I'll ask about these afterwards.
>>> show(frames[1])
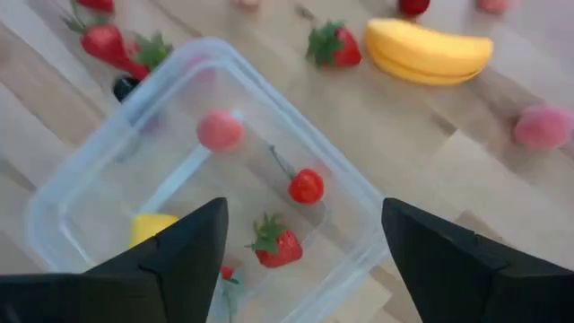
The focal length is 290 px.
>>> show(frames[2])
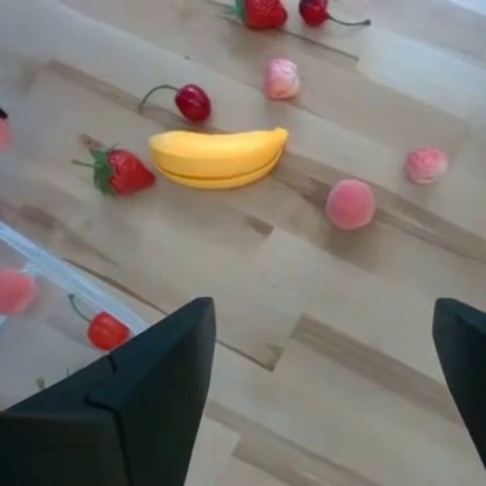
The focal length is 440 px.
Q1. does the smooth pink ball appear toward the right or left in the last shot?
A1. right

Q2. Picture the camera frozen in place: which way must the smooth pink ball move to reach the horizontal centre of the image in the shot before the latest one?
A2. left

